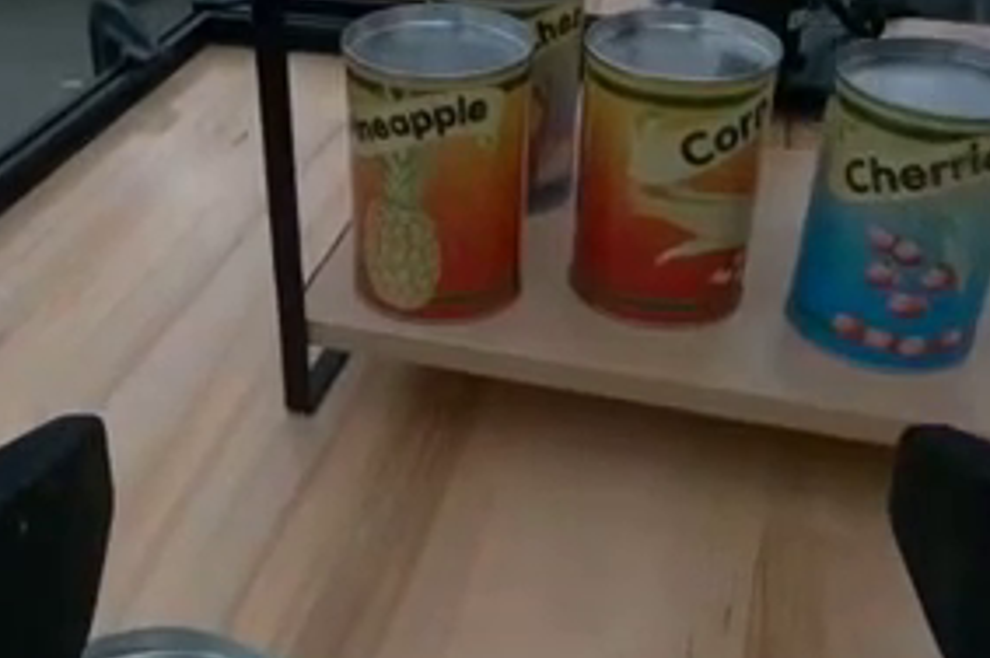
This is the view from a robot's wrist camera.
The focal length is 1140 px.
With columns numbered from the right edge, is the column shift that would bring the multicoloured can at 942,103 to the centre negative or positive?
positive
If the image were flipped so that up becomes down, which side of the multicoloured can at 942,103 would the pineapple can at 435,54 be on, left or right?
left
